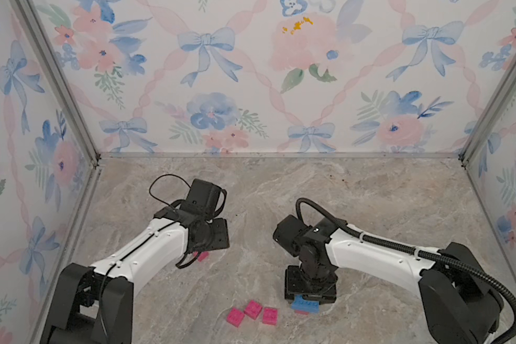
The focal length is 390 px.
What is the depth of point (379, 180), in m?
1.174
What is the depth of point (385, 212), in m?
1.100
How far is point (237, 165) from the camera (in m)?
1.208
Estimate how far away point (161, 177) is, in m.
0.785
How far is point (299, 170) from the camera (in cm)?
120.0
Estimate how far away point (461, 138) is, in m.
1.223
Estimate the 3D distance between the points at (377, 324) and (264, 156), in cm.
61.1
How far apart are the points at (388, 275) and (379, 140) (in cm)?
73.2
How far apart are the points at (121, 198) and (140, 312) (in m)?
0.360
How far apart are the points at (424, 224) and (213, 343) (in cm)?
64.4
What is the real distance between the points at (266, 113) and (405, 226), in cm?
50.4
